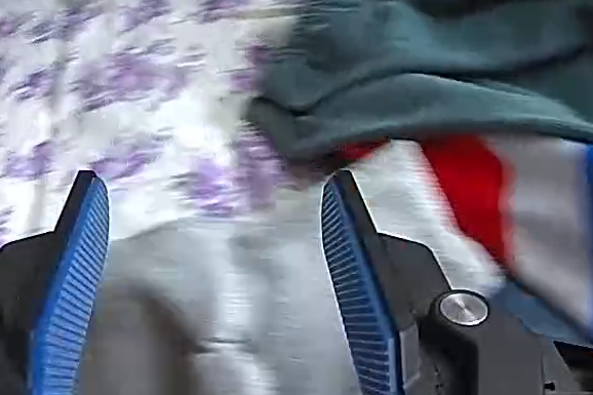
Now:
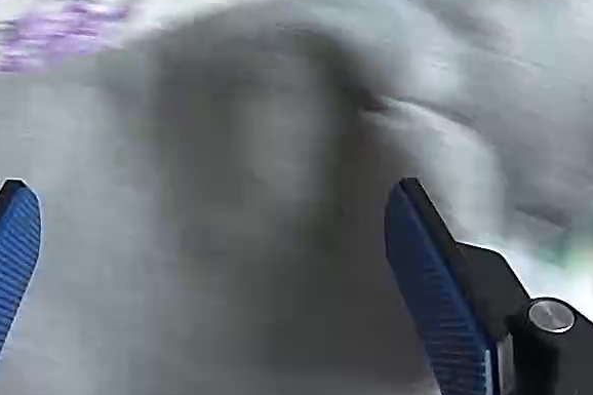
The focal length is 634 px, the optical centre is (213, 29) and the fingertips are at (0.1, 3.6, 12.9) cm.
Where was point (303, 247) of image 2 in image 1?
out of view
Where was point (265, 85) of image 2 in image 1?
[120, 326]
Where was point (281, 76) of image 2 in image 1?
[130, 320]
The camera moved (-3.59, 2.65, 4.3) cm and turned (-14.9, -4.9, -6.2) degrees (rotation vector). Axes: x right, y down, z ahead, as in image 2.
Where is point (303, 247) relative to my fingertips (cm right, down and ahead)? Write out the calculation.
Match in image 1: out of view, so can't triangulate
Depth by eye ~ 15.5 cm
Right of the camera ~ 2.3 cm
Down from the camera ~ 5.6 cm
From the fingertips = (right, down, depth) - fingertips = (2.3, 5.6, 15.5) - (0.1, 3.6, 12.9) = (2.2, 2.0, 2.6) cm
Would the fingertips close on that exact spot? no
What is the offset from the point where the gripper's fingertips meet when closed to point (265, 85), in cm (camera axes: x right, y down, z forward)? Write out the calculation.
Match in image 1: (120, 326)
Lens distortion: too large to triangulate
Depth by eye ~ 17.2 cm
Right of the camera = (x - centre x) * depth / focal length = (265 - 213) * 17.2 / 634 = 1.4 cm
Down from the camera = (y - centre y) * depth / focal length = (85 - 29) * 17.2 / 634 = 1.5 cm
From the fingertips = (right, down, depth) - fingertips = (1.4, 1.5, 17.2) - (0.1, 3.6, 12.9) = (1.3, -2.1, 4.3) cm
Would the fingertips close on that exact spot? no
